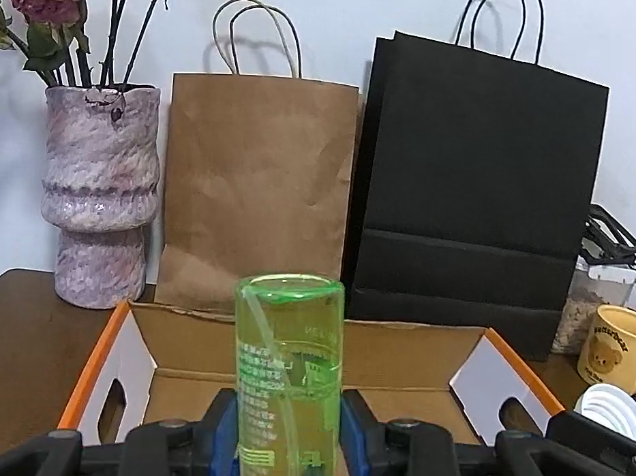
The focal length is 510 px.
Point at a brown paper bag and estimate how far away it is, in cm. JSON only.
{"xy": [261, 152], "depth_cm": 53.4}
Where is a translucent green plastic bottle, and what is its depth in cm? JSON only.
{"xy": [288, 314], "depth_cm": 13.7}
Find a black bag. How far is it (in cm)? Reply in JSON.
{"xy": [477, 158], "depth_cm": 48.6}
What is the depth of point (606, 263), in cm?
51.8
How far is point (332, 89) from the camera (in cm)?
51.8
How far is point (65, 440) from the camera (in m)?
0.091
